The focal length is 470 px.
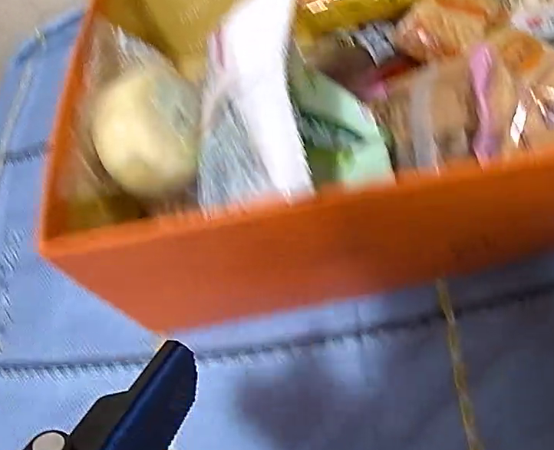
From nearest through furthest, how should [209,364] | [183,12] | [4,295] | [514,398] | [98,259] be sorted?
[98,259]
[514,398]
[209,364]
[4,295]
[183,12]

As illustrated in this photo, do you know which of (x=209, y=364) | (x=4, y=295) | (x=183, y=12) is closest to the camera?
(x=209, y=364)

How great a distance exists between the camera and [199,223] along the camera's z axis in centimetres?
15.4

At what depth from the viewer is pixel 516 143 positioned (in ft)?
0.607

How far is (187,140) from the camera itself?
0.214 metres

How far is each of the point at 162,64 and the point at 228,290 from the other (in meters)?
0.109

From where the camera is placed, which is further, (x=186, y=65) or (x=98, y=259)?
(x=186, y=65)

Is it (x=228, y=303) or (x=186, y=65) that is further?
(x=186, y=65)

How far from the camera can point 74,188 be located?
186 mm

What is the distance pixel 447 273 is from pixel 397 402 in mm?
73

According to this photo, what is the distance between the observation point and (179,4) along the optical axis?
12.24 inches

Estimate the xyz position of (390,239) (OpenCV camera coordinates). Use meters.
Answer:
(0.045, 0.006, 0.185)

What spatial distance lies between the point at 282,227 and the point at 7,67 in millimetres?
410

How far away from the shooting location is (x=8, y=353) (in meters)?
0.262

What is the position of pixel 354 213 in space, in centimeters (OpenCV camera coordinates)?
(2.7, -0.4, 16.0)

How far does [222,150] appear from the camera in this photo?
17.8 cm

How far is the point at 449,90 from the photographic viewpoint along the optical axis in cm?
21.0

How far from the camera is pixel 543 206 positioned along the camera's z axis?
0.180 m

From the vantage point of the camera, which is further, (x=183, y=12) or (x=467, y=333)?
(x=183, y=12)

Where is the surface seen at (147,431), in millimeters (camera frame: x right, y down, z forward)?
(-29, 42, 90)

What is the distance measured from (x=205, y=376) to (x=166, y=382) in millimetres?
146

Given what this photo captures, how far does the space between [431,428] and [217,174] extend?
15.5 centimetres

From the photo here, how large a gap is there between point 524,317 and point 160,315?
19.0 centimetres
